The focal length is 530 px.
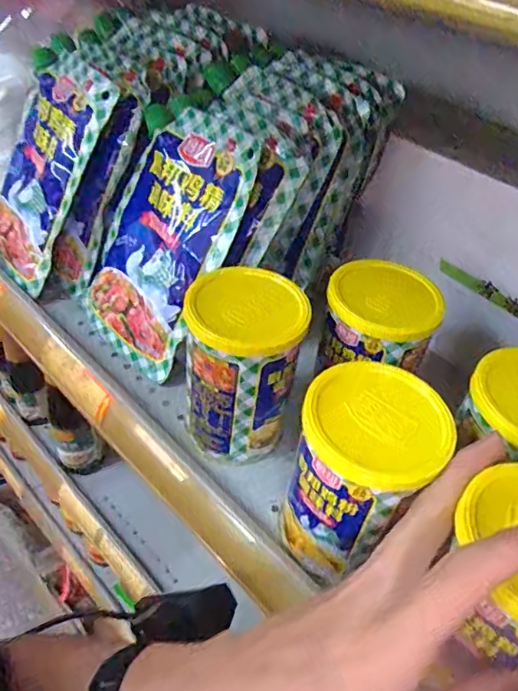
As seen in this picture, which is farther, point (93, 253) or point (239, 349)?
point (93, 253)

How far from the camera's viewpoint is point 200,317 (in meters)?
0.312

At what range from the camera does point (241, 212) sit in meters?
0.366

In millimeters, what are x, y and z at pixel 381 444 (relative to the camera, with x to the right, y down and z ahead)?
(59, 48, 255)

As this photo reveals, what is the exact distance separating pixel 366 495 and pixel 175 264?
222 millimetres

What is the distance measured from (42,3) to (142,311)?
1.097ft

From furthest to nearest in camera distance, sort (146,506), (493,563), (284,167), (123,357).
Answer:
(146,506) > (123,357) > (284,167) > (493,563)

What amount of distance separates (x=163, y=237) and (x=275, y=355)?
0.148 metres

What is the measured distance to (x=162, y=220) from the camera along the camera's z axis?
1.291 ft

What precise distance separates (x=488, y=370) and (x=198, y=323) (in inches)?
6.68

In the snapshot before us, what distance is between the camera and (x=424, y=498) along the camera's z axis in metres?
0.243

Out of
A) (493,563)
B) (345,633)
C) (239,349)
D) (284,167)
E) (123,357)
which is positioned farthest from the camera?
(123,357)

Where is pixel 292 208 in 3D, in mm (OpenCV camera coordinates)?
(24, -99, 380)

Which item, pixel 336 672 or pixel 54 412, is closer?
pixel 336 672

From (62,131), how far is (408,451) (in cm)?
35.2

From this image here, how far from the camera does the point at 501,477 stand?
0.244m

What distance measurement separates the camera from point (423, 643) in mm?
199

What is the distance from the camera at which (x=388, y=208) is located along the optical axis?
43.7 cm

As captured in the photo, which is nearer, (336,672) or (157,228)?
(336,672)

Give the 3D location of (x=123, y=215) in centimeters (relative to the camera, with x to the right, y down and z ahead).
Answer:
(-10.9, -10.5, 42.5)

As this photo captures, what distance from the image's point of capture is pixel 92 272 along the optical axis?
1.495 feet

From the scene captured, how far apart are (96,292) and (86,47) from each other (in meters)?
0.197

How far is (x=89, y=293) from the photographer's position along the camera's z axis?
45.2cm
